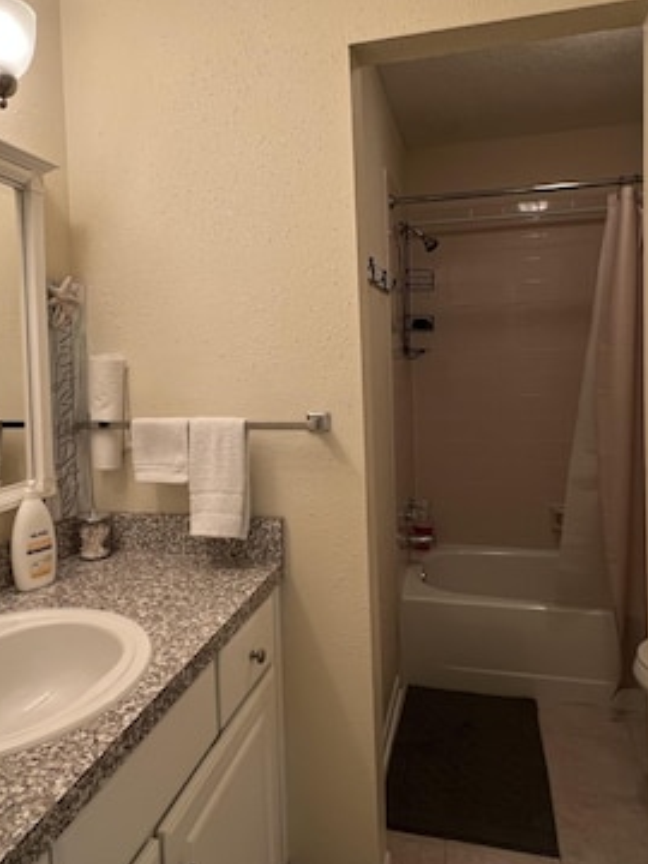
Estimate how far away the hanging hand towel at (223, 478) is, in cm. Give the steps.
Edge pixels: (219, 417), (218, 539)
Physical size ≈ 28.6 cm
Size in the image = √((219 − 218)² + (539 − 417)²) = 122 px
Focal length ≈ 580 px
Distance from the camera = focal length × physical size ÷ size in the image = 580 × 28.6 ÷ 122 = 136.0 cm
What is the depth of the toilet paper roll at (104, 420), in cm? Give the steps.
Edge pixels: (107, 354), (107, 471)
Physical size ≈ 29.6 cm
Size in the image = 471 − 354 = 117 px
Distance from the camera = focal length × physical size ÷ size in the image = 580 × 29.6 ÷ 117 = 146.7 cm
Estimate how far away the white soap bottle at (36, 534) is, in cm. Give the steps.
Edge pixels: (33, 488), (32, 591)
Physical size ≈ 22.5 cm
Size in the image = √((33 − 32)² + (591 − 488)²) = 103 px
Distance from the camera = focal length × physical size ÷ size in the image = 580 × 22.5 ÷ 103 = 126.7 cm
